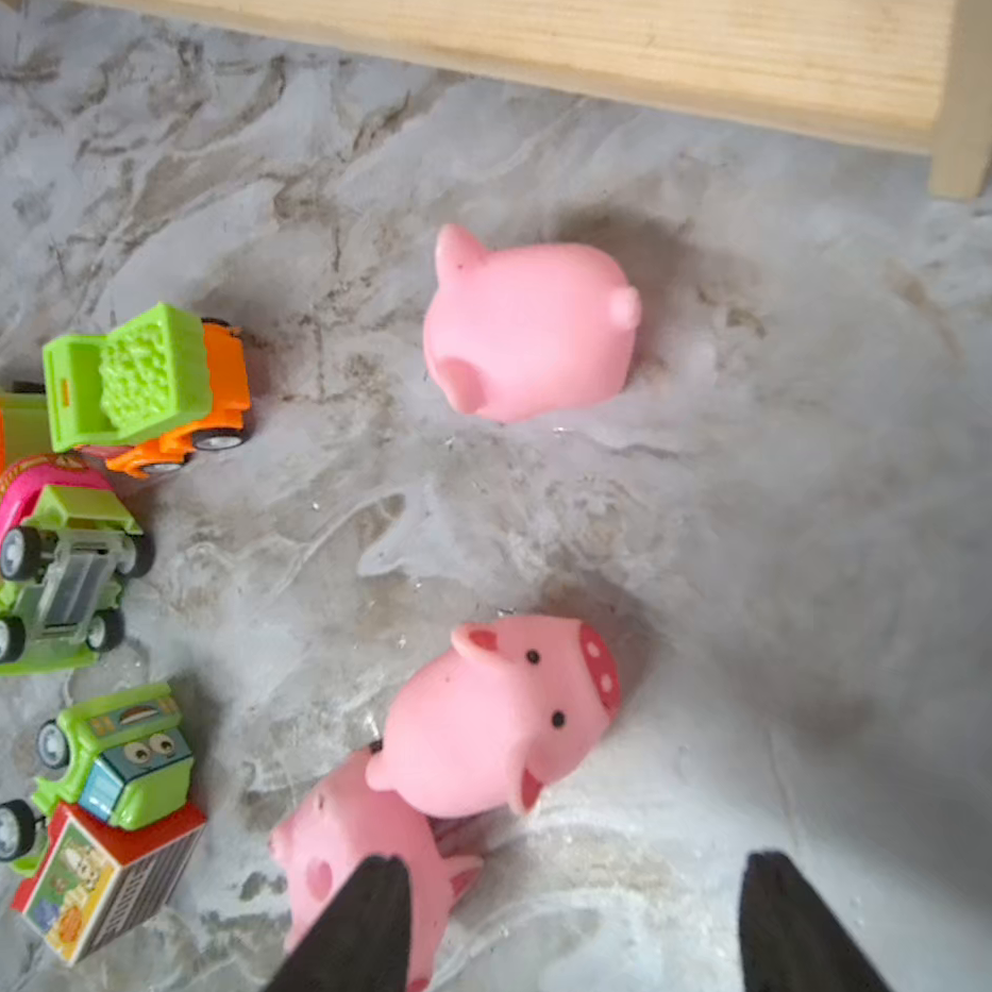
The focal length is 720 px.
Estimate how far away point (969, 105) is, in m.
0.099
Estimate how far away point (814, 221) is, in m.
0.136
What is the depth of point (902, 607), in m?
0.127
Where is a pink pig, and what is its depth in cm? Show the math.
Position in the image: (532, 320)
Opposite edges: (425, 315), (633, 348)
Size in pixels = sqrt((633 - 425)^2 + (348 - 315)^2) = 211 px
True size ≈ 4.1 cm
Depth = focal length * true size / size in pixels = 720 * 4.1 / 211 = 14.0 cm
